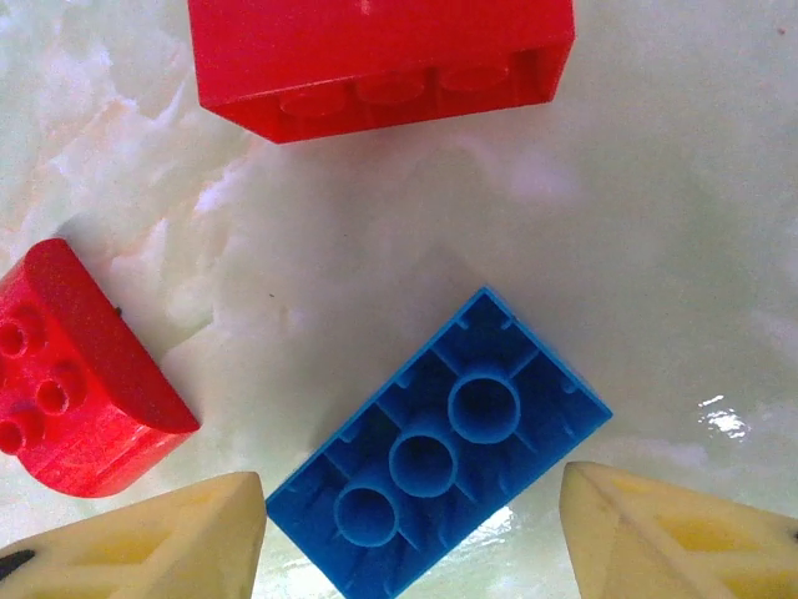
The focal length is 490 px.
Suppose the robot is aiming for the rounded red brick seen at (76, 381) but is positioned above the long red brick seen at (374, 58) by mistake. To fix this, should it move left or right? left
If I stand where the camera is, which way do I move my hand to go from the long red brick seen at (374, 58) to the rounded red brick seen at (76, 381), right or left? left
